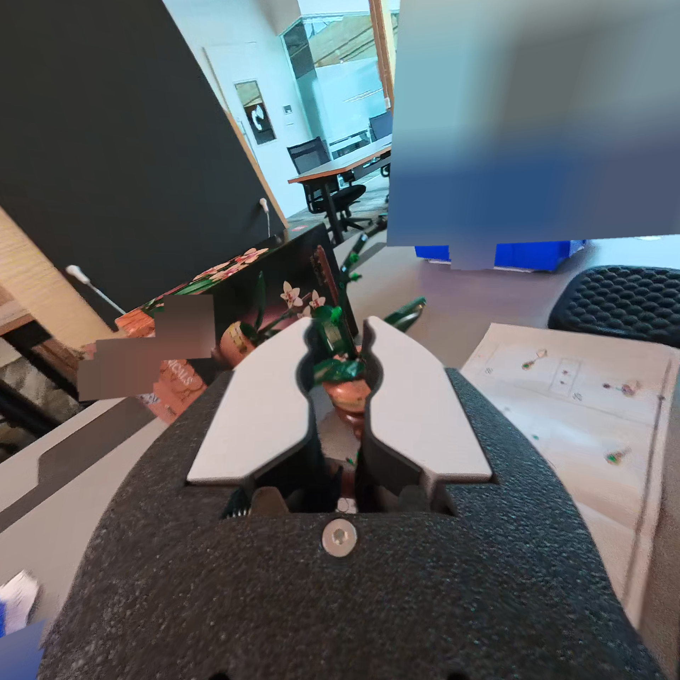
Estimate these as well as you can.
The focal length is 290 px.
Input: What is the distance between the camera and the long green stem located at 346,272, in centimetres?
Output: 23.9 cm.
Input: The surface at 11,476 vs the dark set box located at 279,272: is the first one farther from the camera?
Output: Yes.
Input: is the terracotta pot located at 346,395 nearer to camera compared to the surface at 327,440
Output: Yes.
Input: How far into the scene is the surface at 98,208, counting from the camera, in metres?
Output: 0.331 m.
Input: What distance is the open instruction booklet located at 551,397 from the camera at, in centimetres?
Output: 29.4 cm.
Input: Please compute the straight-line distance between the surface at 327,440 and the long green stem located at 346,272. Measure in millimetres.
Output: 200 mm.
